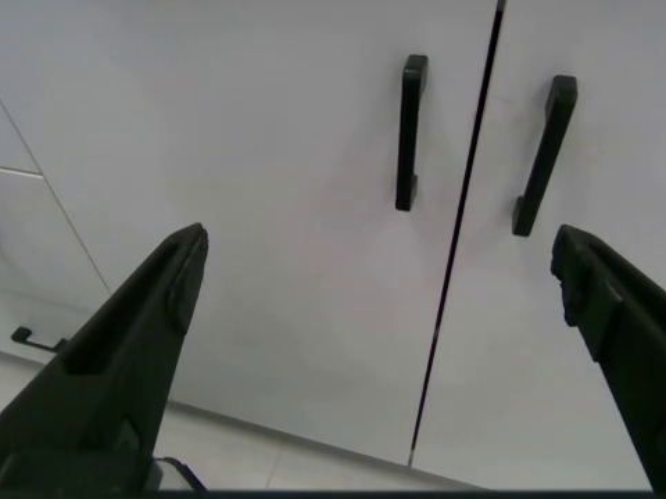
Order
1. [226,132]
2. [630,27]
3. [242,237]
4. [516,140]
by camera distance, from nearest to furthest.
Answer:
[630,27]
[516,140]
[226,132]
[242,237]

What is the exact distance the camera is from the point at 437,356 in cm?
45.6

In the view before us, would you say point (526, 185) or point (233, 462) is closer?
point (526, 185)

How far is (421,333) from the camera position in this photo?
1.440 ft

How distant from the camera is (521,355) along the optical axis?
415 millimetres

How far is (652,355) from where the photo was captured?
0.082 metres

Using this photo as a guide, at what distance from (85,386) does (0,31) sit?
0.381 m

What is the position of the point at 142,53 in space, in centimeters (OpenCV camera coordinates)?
(-13.1, -13.5, 31.6)

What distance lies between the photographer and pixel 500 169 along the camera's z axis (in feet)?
0.964

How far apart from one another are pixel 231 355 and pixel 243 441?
22.2cm

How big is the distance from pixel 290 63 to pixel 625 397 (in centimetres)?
26.0

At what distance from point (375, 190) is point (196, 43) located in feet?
0.507

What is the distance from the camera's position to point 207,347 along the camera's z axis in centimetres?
59.9

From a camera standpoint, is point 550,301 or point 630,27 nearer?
point 630,27

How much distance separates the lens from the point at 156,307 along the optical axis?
0.305 ft

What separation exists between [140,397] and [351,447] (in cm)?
65.2

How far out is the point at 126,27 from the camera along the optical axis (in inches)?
11.99

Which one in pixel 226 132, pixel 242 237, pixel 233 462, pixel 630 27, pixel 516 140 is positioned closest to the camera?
pixel 630 27

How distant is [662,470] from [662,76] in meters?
0.228

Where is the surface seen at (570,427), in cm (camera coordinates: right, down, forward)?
(25.1, 18.9, 47.0)

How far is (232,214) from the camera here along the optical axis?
401 millimetres

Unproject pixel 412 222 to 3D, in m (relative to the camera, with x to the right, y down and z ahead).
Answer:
(0.061, -0.021, 0.346)

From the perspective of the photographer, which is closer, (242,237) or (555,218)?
(555,218)
